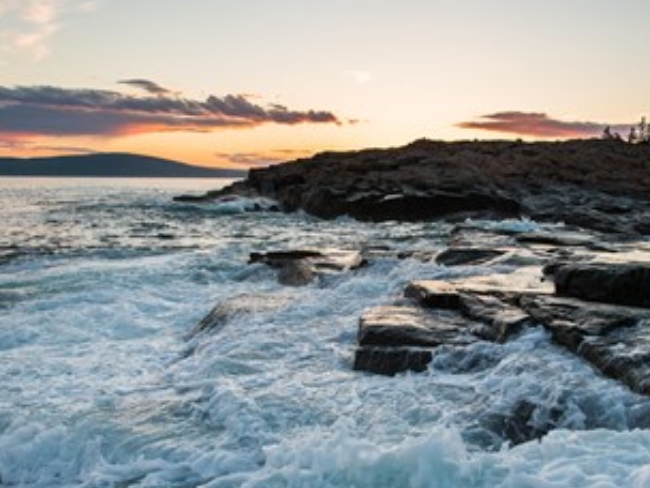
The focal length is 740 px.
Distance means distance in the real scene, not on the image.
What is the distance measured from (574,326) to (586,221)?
19748 mm

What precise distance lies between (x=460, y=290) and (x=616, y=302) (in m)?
2.21

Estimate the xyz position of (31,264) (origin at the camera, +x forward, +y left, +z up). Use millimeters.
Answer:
(20974, 7882, -585)

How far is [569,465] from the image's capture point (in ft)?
16.1

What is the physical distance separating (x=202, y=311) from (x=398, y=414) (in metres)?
7.96

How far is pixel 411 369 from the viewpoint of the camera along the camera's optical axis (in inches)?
310

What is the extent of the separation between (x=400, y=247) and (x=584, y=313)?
11.1 meters

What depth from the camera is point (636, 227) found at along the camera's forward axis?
2520 cm

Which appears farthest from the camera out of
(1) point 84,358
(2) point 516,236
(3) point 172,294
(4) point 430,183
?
(4) point 430,183

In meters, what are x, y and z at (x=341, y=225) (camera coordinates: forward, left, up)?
(32.33, -0.75, 0.77)

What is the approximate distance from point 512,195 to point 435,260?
68.2 feet

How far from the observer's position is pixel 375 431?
20.2 ft

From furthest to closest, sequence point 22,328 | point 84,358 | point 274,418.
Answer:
point 22,328
point 84,358
point 274,418

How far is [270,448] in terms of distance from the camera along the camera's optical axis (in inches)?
234

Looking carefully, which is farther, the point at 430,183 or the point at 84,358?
the point at 430,183

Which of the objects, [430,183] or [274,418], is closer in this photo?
[274,418]

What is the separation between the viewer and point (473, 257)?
14.4 metres

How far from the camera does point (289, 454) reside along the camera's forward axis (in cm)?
580

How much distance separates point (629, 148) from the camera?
50.1 meters

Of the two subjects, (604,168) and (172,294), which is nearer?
(172,294)

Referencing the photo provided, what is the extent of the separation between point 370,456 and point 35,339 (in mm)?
8021

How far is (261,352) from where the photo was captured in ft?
31.2

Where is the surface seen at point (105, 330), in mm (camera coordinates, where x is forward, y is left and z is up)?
(12337, 3507, -1416)
